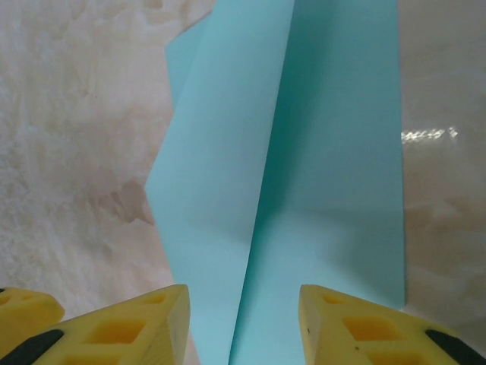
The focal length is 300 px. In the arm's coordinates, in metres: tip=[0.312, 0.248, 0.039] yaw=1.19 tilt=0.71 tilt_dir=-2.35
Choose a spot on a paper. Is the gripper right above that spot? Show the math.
Paper: pixel (329, 223)
Spot straight below the gripper: (292, 264)
Offset right in the image ≈ 0.015 m
Offset up in the image ≈ 0.020 m
Image right, in the arm's axes = (cos(yaw), sin(yaw)) = (cos(1.19), sin(1.19)) = (0.372, 0.928)
Image up, in the arm's axes = (-sin(yaw), cos(yaw)) = (-0.928, 0.372)
Move = offset right × image right + offset up × image up = 0.015 × (0.372, 0.928) + 0.020 × (-0.928, 0.372) = (-0.013, 0.021) m
Target = tip + move = (0.312, 0.248) + (-0.013, 0.021) = (0.299, 0.269) m
Length of the move = √((-0.013)² + 0.021²) = 0.025 m
Lined up (within 0.02 m)? 0.025 ≥ 0.02, so no
